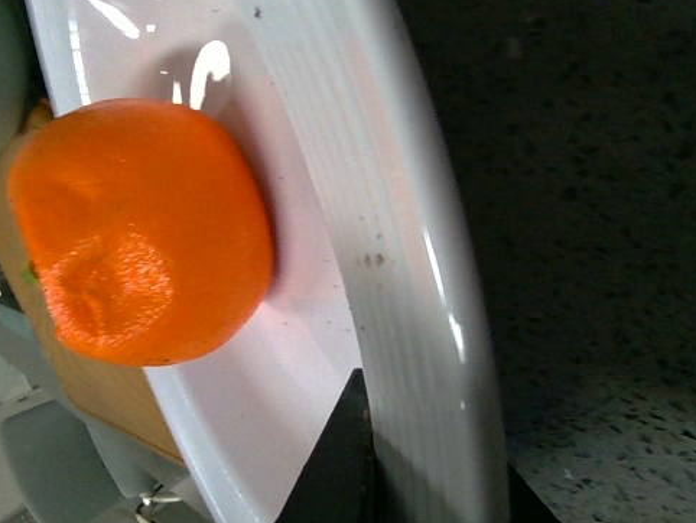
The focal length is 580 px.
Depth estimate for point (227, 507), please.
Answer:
The camera sees point (227, 507) at a depth of 19.3 centimetres.
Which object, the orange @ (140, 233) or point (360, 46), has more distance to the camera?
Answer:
As for the orange @ (140, 233) and point (360, 46), the farther away is the orange @ (140, 233).
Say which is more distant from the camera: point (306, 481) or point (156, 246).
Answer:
Ranking point (306, 481) and point (156, 246) by depth, the farther comes out as point (156, 246).
